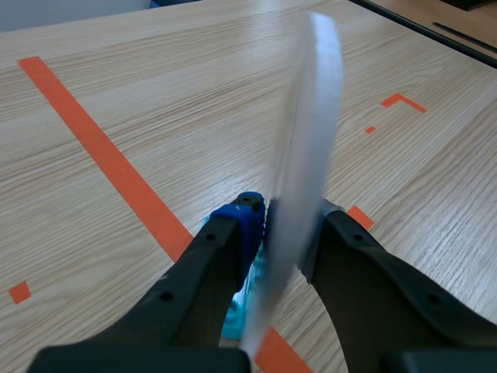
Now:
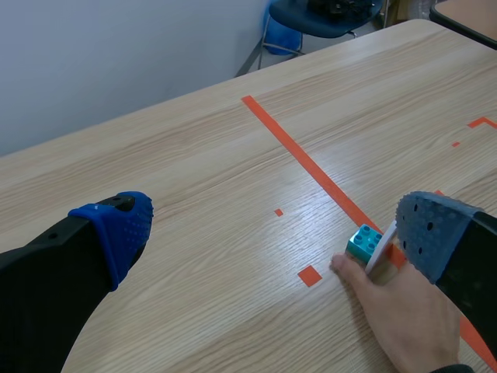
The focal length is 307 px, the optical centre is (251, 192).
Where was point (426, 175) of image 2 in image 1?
[334, 180]
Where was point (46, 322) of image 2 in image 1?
on the gripper
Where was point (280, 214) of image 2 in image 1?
[24, 296]
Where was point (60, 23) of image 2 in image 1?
out of view
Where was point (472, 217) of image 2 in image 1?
on the gripper
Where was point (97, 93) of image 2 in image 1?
out of view
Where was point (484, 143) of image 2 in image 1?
[405, 127]
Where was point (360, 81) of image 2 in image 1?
[232, 45]
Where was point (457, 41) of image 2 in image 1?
[353, 10]
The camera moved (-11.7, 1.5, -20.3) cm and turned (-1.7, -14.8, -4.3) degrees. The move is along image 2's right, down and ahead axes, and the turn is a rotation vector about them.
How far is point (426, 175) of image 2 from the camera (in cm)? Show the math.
In image 1: (334, 180)
Lens distortion: small
With the camera's turn undone = (334, 180) rotated by (1.7, 14.8, 4.3) degrees = (429, 179)
Disparity in y = 179 - 175 = 4 px, too small to triangulate
Depth ≈ 43.0 cm
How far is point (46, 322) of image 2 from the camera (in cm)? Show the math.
In image 1: it moves with the camera, so can't triangulate
Depth ≈ 6.9 cm
